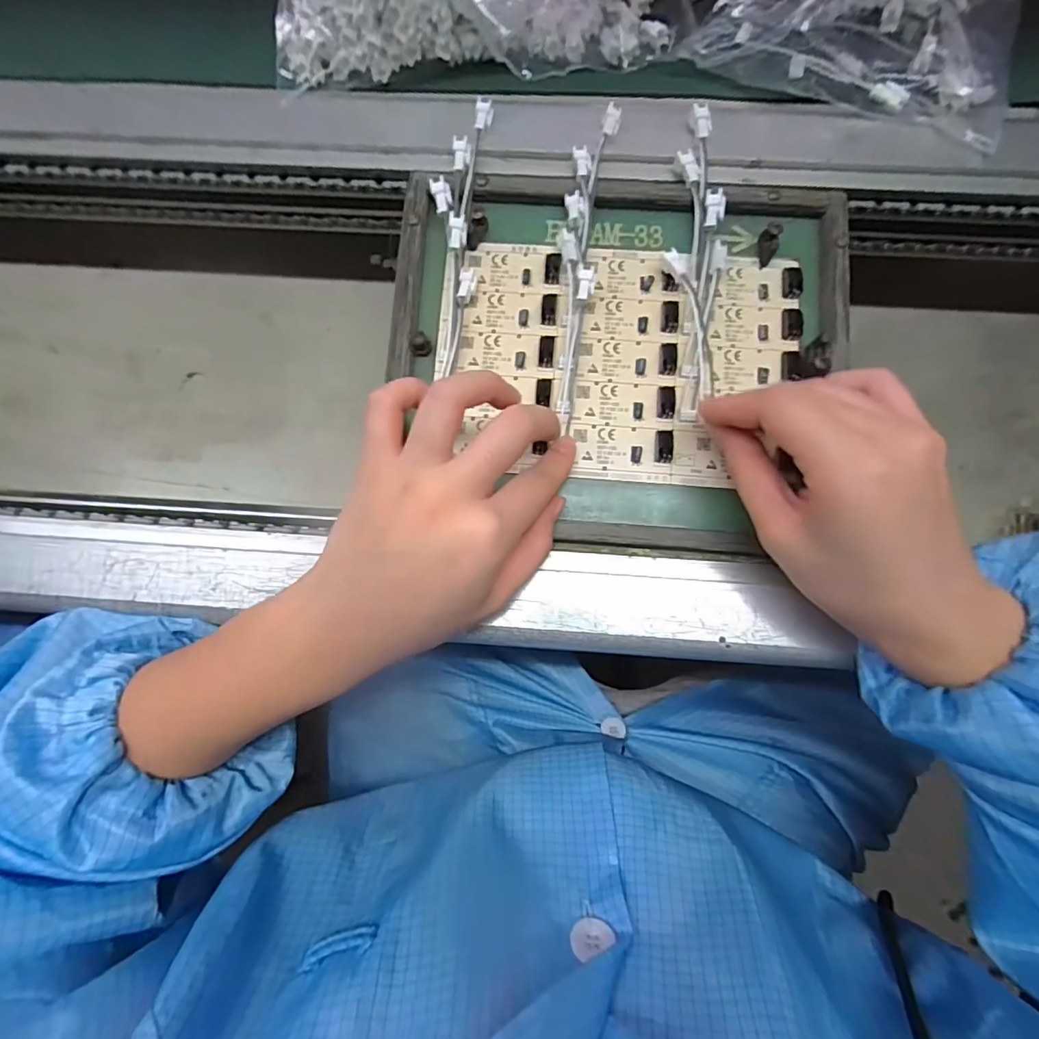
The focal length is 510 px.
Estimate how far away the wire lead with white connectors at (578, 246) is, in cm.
27.3
